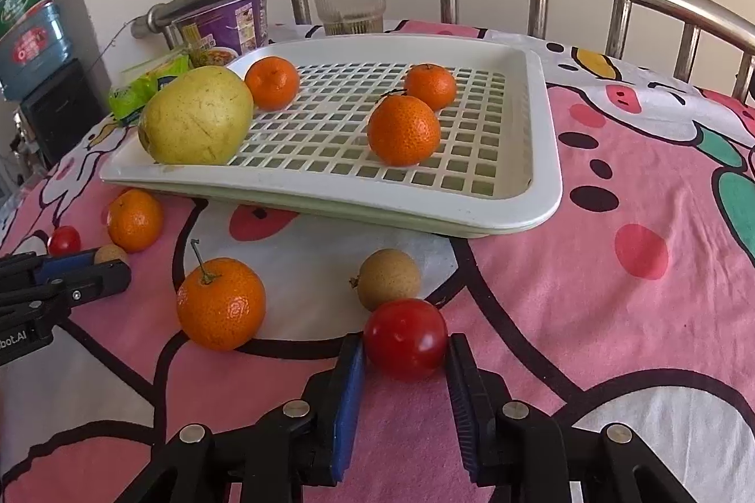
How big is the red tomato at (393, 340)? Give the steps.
True size ≈ 2.8 cm
Opposite edges: (363, 340), (446, 340)
Size in the image = 446 − 363 = 83 px
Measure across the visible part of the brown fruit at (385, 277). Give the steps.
True size ≈ 2.6 cm
Opposite edges: (354, 287), (417, 267)
Size in the image = √((417 − 354)² + (287 − 267)²) = 66 px
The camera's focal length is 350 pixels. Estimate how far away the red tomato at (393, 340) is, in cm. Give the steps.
Depth = focal length × true size ÷ size in the image = 350 × 2.8 ÷ 83 = 11.8 cm
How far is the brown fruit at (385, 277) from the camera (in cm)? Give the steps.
Depth = focal length × true size ÷ size in the image = 350 × 2.6 ÷ 66 = 13.8 cm
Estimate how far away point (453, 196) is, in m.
0.133
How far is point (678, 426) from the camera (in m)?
0.095
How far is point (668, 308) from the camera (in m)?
0.131
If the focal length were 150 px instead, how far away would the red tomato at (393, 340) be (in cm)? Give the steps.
Depth = focal length × true size ÷ size in the image = 150 × 2.8 ÷ 83 = 5.1 cm
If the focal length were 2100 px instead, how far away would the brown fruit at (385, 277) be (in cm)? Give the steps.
Depth = focal length × true size ÷ size in the image = 2100 × 2.6 ÷ 66 = 82.7 cm
